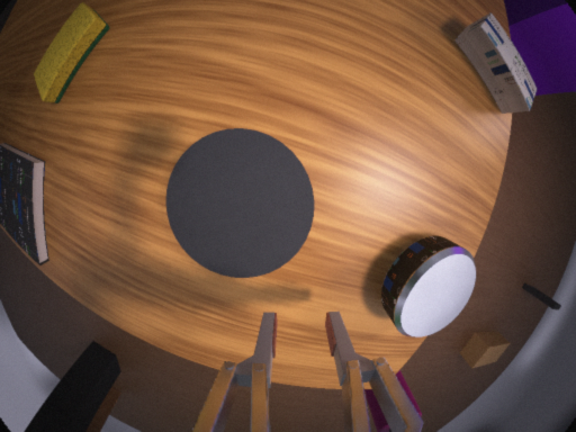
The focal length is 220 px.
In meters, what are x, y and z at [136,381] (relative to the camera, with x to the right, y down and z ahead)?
(-1.401, 1.537, 1.256)

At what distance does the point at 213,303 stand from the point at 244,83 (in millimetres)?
168

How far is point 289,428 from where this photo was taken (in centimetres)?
143.7

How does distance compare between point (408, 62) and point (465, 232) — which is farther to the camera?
point (465, 232)

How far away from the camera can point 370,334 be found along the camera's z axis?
7.01 inches

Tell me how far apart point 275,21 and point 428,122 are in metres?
0.136

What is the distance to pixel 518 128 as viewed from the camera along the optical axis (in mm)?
815

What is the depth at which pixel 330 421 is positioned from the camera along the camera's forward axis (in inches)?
55.90

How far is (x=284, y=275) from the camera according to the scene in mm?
158

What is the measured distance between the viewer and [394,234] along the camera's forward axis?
0.153m

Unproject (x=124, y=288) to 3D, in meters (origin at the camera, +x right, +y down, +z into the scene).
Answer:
(-0.157, 0.069, 0.160)

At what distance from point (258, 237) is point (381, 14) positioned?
20.4 centimetres

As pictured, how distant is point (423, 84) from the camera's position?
0.125 metres

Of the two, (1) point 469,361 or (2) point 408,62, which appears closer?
(2) point 408,62

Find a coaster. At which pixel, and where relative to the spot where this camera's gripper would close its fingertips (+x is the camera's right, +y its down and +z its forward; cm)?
(240, 203), offset (-4.0, -7.8, 0.4)

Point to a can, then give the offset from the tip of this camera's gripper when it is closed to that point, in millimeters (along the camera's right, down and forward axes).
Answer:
(428, 286), offset (90, -20, -9)

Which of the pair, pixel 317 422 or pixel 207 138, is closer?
pixel 207 138

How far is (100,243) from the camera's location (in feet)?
0.488

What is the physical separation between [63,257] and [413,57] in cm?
39.5
